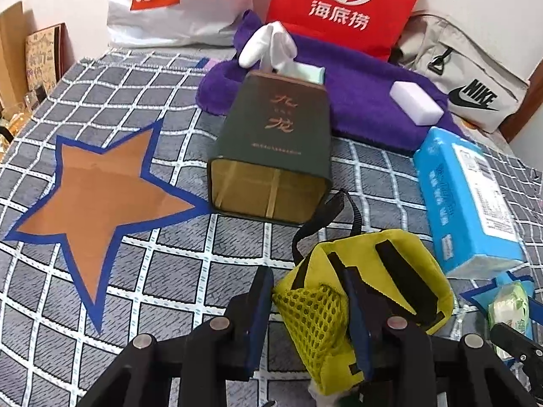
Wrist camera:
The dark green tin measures 75 mm across.
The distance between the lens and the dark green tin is 157 mm.
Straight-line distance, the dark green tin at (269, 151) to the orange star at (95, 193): 154 mm.
